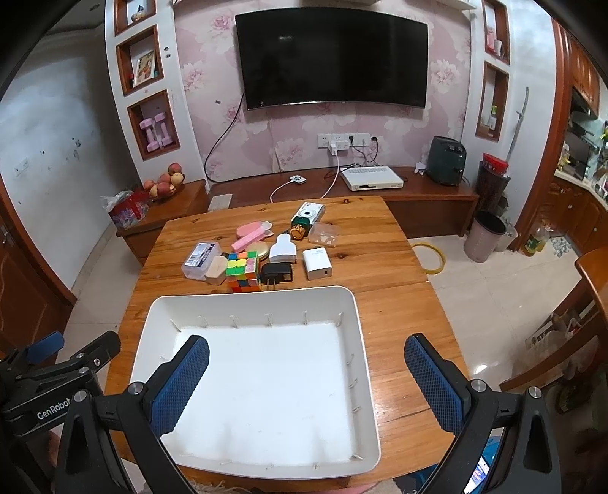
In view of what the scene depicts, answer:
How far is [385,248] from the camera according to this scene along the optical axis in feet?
1.626

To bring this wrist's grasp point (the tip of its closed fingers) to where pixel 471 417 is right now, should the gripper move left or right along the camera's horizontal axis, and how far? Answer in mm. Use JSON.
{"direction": "right", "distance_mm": 51}

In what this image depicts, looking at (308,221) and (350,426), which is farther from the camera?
(308,221)

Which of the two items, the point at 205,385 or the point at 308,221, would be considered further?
the point at 308,221

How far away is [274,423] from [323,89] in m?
1.406

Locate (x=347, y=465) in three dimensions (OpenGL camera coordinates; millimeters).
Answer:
(51, -251, -217)

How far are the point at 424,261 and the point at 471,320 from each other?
0.475m

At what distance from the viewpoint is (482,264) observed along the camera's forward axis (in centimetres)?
128.3

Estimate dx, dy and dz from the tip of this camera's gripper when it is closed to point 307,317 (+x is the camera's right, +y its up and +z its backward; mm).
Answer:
(-1, -41, -237)

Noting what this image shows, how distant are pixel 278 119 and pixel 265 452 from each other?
1.456 m

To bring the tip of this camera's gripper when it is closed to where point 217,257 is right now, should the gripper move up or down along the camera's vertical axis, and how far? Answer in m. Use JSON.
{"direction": "up", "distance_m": 0.060}

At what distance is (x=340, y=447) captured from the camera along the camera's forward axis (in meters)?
0.243

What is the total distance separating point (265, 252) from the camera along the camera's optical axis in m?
0.482

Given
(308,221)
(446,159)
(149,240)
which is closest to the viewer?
(308,221)

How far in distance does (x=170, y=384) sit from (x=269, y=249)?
0.450 metres

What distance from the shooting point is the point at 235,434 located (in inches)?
10.17

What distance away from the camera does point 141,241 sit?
105.2 cm

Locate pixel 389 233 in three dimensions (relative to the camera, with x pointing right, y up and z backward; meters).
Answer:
(0.195, 0.082, -0.530)

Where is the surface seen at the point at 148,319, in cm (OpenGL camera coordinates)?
(-24.5, -7.9, -29.4)

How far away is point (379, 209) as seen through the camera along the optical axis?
0.601 metres

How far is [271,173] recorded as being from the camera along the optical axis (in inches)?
56.41

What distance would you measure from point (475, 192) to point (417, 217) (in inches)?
19.91

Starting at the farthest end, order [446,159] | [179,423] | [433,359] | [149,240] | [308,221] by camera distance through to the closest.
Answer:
1. [446,159]
2. [149,240]
3. [308,221]
4. [179,423]
5. [433,359]

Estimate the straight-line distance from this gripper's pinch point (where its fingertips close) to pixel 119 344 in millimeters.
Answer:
147

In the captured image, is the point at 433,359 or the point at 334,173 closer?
the point at 433,359

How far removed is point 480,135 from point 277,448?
6.526ft

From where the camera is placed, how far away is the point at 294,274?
458 mm
